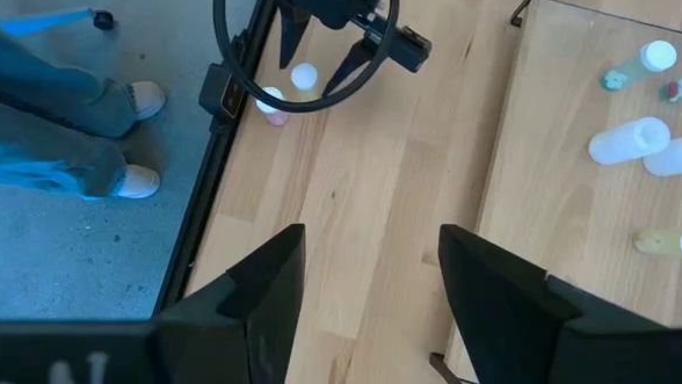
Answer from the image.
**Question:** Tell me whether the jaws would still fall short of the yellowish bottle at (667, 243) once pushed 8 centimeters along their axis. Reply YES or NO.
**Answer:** YES

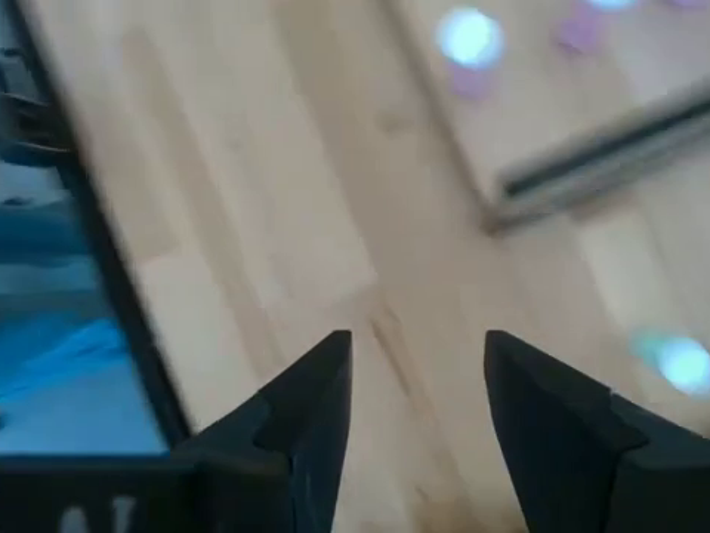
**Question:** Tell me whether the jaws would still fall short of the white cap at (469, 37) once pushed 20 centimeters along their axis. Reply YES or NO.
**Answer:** NO

